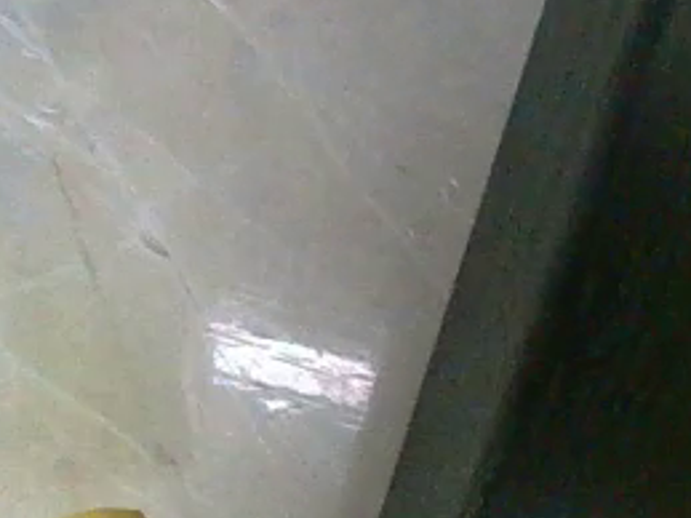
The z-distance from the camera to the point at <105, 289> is 9 cm.
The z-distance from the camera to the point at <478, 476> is 7 cm.
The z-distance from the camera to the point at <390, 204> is 9 cm.
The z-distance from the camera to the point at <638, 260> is 7 cm.
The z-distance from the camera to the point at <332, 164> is 9 cm.
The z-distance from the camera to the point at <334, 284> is 9 cm.
